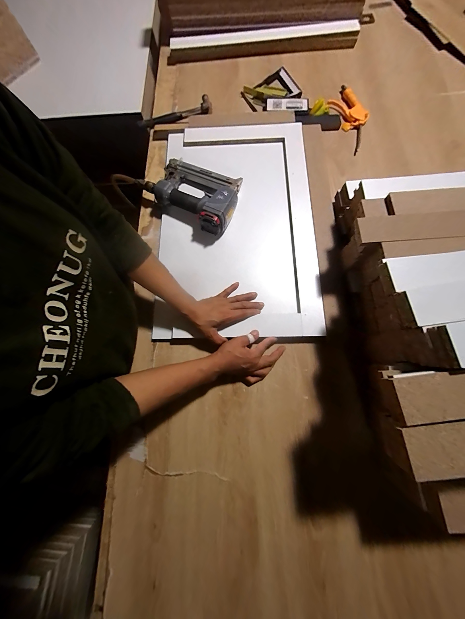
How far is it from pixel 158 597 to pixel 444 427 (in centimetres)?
54.0

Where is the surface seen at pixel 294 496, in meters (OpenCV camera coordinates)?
(0.116, 0.353, 0.410)

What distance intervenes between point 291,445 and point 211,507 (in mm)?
189

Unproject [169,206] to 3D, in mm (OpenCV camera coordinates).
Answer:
(-163, -267, 565)

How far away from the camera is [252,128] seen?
62.7 cm

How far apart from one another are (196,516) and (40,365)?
0.410m

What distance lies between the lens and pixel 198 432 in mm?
447

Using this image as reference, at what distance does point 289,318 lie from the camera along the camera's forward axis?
47.6 centimetres

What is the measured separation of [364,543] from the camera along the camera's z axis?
387 millimetres

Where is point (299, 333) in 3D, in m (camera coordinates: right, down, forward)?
(0.143, 0.050, 0.462)

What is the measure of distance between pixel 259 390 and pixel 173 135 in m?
0.739

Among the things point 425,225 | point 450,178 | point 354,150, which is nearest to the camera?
point 425,225

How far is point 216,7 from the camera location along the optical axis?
26.83 inches

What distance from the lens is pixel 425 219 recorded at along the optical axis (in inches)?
15.26

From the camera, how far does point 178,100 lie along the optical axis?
70.2 cm

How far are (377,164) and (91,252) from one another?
2.434 ft

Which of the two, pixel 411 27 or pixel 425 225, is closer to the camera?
pixel 425 225

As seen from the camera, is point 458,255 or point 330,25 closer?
point 458,255

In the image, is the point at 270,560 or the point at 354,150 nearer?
the point at 270,560

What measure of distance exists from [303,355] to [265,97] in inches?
30.34

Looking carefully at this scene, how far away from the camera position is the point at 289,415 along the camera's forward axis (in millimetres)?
450

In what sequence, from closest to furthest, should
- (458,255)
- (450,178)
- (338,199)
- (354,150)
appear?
(458,255) < (450,178) < (338,199) < (354,150)

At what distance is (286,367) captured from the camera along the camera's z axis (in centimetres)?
47.4
